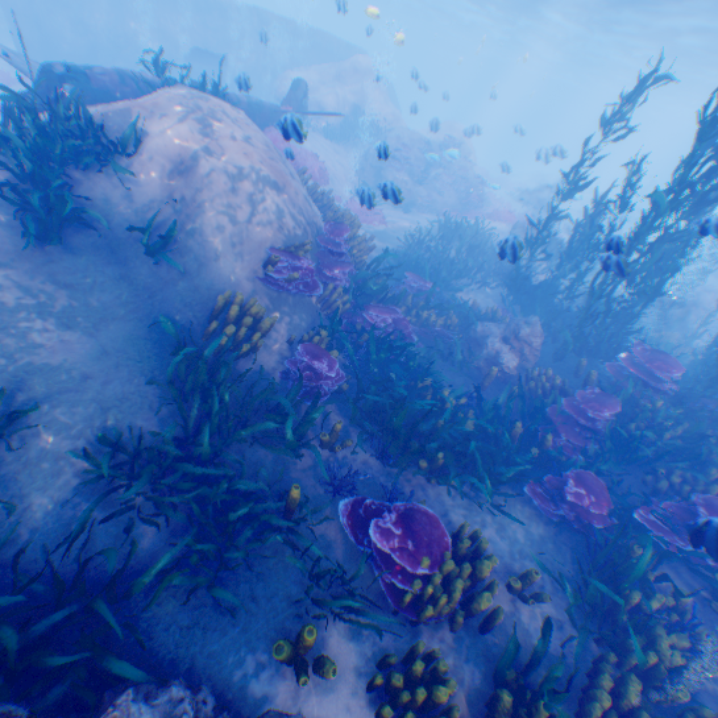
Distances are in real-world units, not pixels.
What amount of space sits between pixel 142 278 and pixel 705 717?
10091mm

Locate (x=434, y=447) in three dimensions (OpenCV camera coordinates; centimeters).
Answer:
(124, 149, 712)

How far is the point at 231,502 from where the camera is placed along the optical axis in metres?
5.77

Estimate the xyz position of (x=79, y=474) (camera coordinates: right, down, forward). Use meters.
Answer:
(-3.59, 1.49, 5.20)

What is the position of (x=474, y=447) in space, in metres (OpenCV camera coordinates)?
(2.14, 1.65, 7.94)

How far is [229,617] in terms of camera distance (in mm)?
4641

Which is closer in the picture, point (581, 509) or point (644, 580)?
point (644, 580)

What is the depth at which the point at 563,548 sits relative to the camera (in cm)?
703

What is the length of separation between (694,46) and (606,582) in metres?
39.6

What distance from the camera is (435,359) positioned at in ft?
32.2

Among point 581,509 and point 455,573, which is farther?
point 581,509

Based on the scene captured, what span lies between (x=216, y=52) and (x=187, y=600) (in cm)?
2808

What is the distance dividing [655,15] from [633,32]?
5902 millimetres

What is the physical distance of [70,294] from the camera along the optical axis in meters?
6.58

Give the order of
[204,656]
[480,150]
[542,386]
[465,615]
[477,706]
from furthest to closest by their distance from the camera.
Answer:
[480,150]
[542,386]
[465,615]
[477,706]
[204,656]

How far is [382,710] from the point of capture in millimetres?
4092

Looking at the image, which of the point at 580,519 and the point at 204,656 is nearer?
the point at 204,656

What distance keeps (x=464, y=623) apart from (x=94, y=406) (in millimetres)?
5821

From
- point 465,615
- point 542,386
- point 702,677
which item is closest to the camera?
point 465,615

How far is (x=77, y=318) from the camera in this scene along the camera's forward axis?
6412mm

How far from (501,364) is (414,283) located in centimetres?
361

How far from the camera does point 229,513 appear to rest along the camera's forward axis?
17.2ft

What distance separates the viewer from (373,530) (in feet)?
17.6
